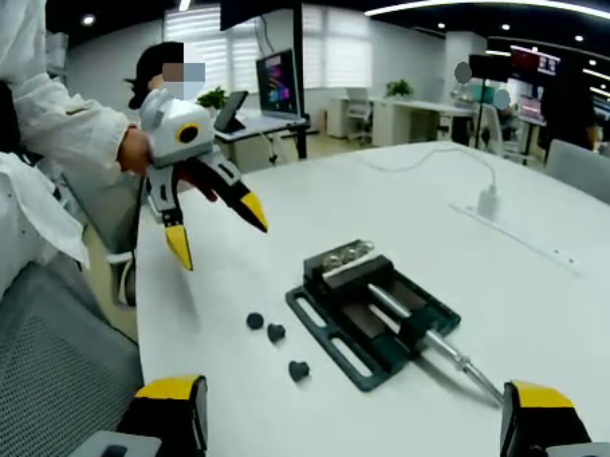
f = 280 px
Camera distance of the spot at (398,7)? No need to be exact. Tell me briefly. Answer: 147 inches.
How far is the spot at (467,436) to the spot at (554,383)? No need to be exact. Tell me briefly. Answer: That's roughly 5 inches.
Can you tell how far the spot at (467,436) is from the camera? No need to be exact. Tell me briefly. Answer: I'd say 6 inches.
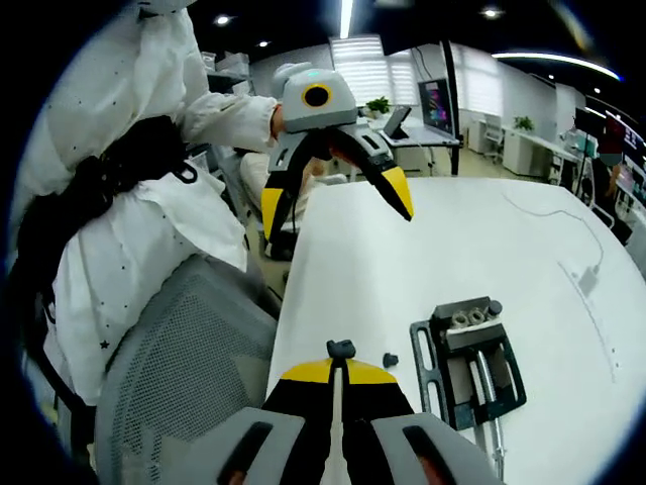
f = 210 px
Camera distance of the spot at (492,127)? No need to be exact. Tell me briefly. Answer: 103 inches.
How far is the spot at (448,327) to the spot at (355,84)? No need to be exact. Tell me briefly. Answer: That's roughly 178 inches.
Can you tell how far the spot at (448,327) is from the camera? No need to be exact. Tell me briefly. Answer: I'd say 8 inches.
